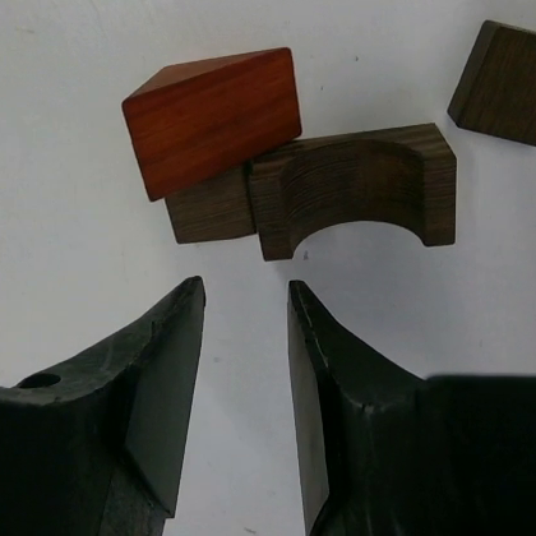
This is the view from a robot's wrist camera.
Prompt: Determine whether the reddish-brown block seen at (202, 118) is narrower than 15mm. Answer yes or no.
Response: no

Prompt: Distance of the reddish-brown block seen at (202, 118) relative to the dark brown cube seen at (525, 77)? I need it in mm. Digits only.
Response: 92

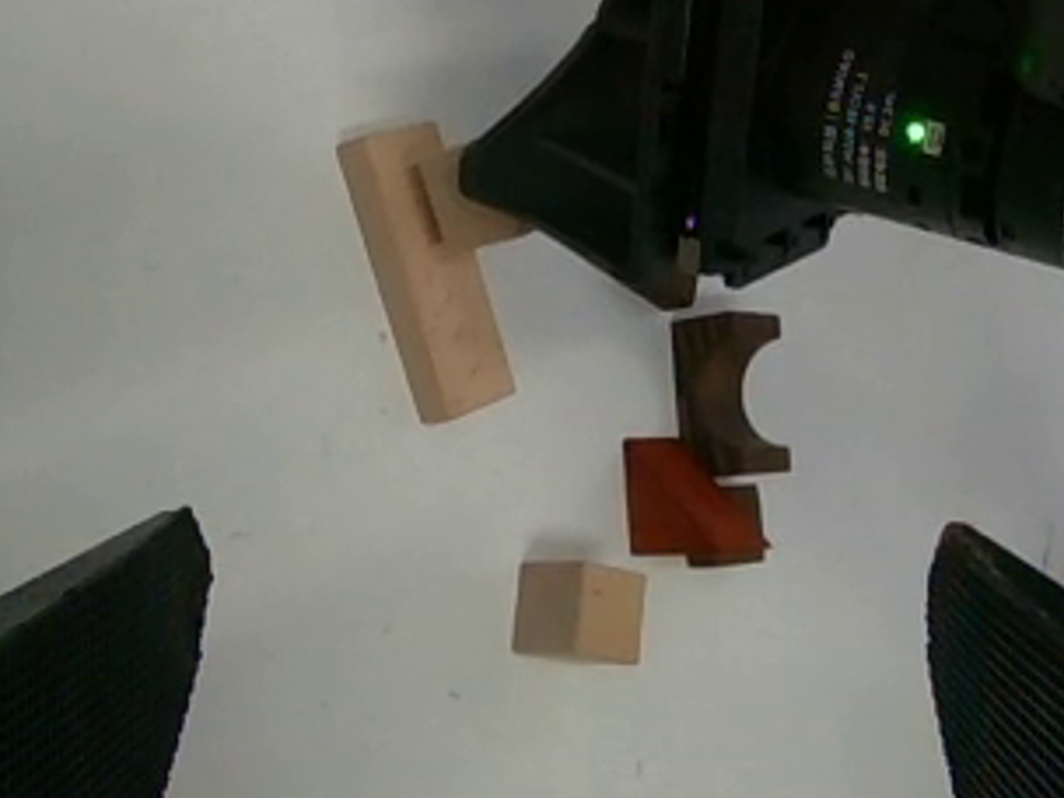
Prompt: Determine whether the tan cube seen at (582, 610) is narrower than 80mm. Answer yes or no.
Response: yes

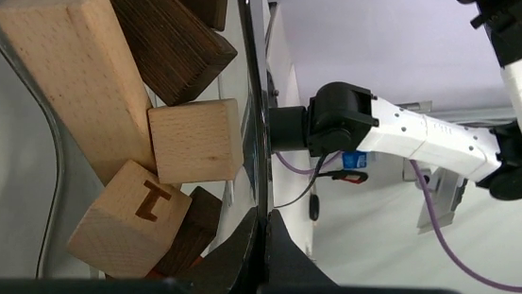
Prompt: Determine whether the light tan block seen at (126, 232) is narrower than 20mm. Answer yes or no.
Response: no

